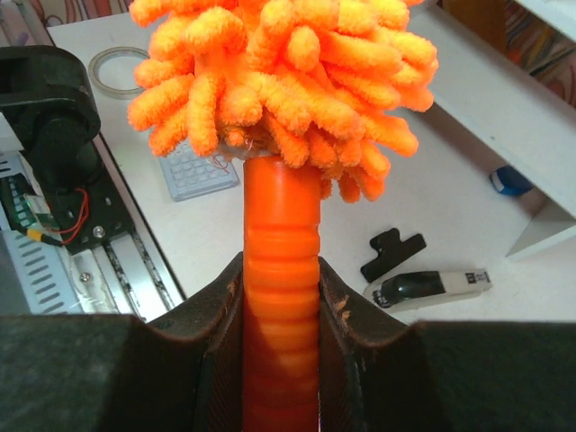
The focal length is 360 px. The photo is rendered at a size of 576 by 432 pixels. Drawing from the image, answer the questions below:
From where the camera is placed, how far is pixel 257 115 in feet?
0.288

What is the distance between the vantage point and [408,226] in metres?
0.470

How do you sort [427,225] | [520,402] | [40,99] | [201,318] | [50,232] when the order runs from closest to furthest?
1. [520,402]
2. [201,318]
3. [40,99]
4. [50,232]
5. [427,225]

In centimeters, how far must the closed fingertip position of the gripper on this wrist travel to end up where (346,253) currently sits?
29.5

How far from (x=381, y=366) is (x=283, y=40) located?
0.247 feet

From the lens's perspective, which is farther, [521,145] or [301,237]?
[521,145]

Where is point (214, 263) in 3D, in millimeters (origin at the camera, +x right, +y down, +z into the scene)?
(-81, 48, 398)

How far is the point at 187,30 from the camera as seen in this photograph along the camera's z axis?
3.28 inches

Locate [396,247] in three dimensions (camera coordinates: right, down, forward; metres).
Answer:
(0.136, 0.035, 0.441)

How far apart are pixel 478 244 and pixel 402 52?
447mm

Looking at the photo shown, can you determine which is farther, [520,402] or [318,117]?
[318,117]

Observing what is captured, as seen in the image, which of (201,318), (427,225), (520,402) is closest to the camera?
(520,402)

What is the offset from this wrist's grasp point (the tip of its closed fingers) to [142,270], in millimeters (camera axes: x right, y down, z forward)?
(-153, 37, 230)

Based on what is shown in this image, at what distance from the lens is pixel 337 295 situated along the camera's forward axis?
0.098m

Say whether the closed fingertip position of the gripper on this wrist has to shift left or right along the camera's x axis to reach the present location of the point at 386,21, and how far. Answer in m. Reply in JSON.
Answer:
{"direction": "right", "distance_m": 0.030}

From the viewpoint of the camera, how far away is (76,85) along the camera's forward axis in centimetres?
30.7

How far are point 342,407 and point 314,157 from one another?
6.1 centimetres

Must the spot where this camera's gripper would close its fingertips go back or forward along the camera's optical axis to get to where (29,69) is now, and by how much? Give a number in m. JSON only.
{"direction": "forward", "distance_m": 0.144}

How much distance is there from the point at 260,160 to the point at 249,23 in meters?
0.035

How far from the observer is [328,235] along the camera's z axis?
0.442m

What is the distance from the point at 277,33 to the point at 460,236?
0.465 meters

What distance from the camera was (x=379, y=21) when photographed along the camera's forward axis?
100mm

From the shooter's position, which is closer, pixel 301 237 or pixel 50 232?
pixel 301 237

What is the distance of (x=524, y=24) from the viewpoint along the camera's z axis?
530 mm

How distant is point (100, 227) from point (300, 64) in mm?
355

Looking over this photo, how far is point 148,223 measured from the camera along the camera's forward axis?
40.5 centimetres

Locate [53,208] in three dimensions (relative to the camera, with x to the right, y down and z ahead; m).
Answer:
(-0.250, -0.012, 0.378)
